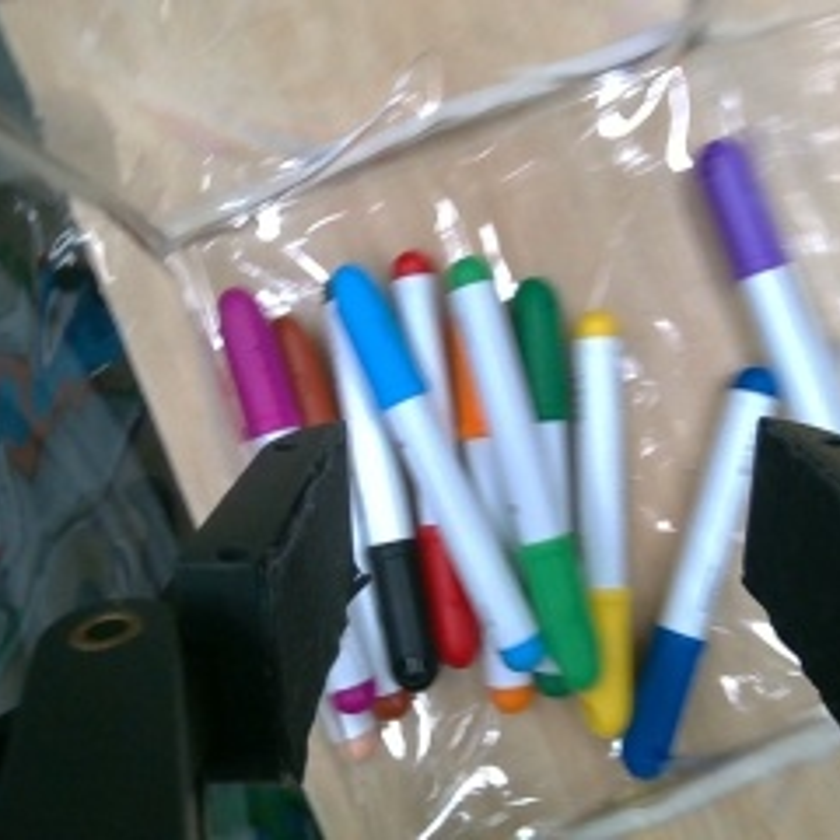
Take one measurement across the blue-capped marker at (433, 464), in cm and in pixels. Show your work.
Actual size ≈ 14.0 cm
Edges: (342, 267), (529, 670)
Size in pixels = √((529 - 342)² + (670 - 267)²) = 444 px
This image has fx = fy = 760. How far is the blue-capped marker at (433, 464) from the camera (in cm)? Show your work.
Depth = focal length · actual size / size in pixels = 760 · 14.0 / 444 = 24.0 cm
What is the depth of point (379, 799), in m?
0.252
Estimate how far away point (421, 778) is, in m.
0.252
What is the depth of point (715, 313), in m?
0.261
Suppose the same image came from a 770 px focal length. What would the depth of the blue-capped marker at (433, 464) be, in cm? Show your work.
Depth = focal length · actual size / size in pixels = 770 · 14.0 / 444 = 24.3 cm
